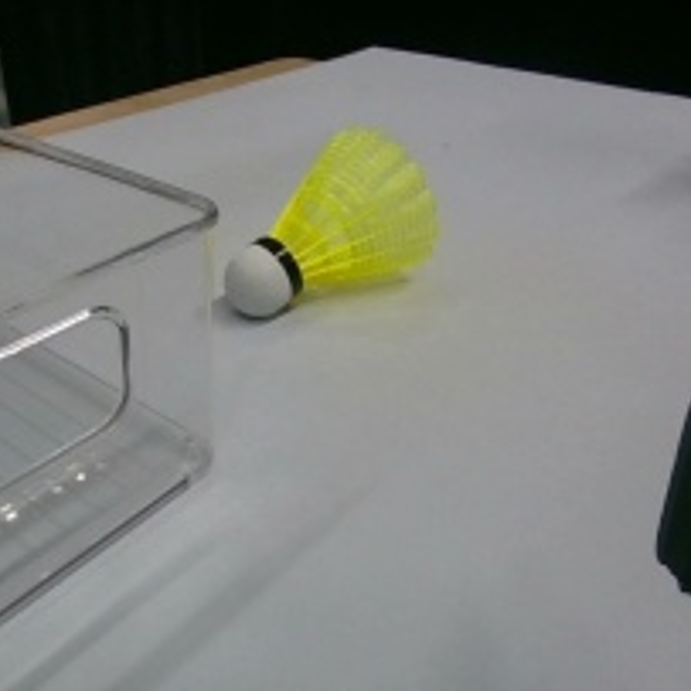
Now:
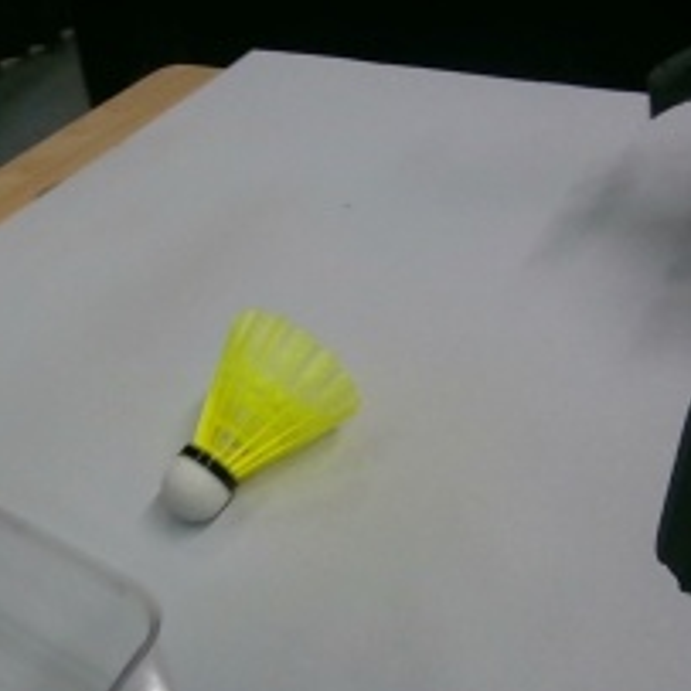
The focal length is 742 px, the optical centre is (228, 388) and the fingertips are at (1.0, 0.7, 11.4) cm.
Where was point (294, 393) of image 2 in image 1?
[374, 200]
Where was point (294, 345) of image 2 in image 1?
[383, 154]
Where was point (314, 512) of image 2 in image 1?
[375, 329]
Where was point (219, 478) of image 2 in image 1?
[287, 272]
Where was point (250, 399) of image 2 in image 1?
[328, 199]
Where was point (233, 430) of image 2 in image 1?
[306, 228]
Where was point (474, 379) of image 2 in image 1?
[556, 266]
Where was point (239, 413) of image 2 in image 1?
[315, 212]
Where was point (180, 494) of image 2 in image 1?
[244, 279]
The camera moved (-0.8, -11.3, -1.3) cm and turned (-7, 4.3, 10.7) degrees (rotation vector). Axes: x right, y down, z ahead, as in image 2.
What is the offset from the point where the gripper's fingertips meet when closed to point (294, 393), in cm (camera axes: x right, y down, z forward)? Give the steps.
Match in image 1: (374, 200)
Lens distortion: small
With the camera's turn undone = (374, 200) rotated by (7, -4.3, -10.7) degrees = (275, 83)
Shift in y = 83 - 393 = -310 px
Pixels from centre = 83 - 388 = -305 px
Depth = (focal length · move down - pixels from centre · move ahead) / shift = (742 · (-11.3) - (-305) · (-1.3)) / (-310) = (-8384.6 - 396.5) / (-310) = -8781.1 / (-310) = 28.3 cm
Right of the camera = (x - centre x) · depth / focal length = (294 - 228) · 28.3 / 742 = 2.5 cm
Down from the camera = (y - centre y) · depth / focal length = (393 - 388) · 28.3 / 742 = 0.2 cm
From the fingertips = (right, down, depth) - fingertips = (2.5, 0.2, 28.3) - (1.0, 0.7, 11.4) = (1.5, -0.5, 16.9) cm
Between the fingers? no
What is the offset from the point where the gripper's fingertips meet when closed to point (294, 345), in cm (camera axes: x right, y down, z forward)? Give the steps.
Match in image 1: (383, 154)
Lens distortion: small
With the camera's turn undone = (383, 154) rotated by (7, -4.3, -10.7) degrees = (276, 32)
Shift in y = 32 - 345 = -313 px
Pixels from centre = 32 - 388 = -356 px
Depth = (focal length · move down - pixels from centre · move ahead) / shift = (742 · (-11.3) - (-356) · (-1.3)) / (-313) = (-8384.6 - 462.8) / (-313) = -8847.4 / (-313) = 28.3 cm
Right of the camera = (x - centre x) · depth / focal length = (294 - 228) · 28.3 / 742 = 2.5 cm
Down from the camera = (y - centre y) · depth / focal length = (345 - 388) · 28.3 / 742 = -1.6 cm
From the fingertips = (right, down, depth) - fingertips = (2.5, -1.6, 28.3) - (1.0, 0.7, 11.4) = (1.5, -2.3, 16.9) cm
Between the fingers? no
